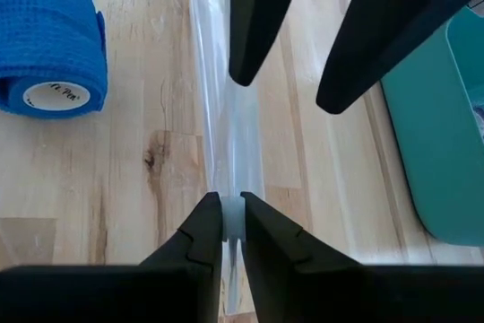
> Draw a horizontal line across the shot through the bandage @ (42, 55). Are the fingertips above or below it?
Below
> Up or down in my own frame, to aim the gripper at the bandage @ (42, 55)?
Up
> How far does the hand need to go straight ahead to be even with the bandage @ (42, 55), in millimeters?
Around 29 millimeters
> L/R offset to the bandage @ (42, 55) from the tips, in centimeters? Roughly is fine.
Left by 8 centimeters
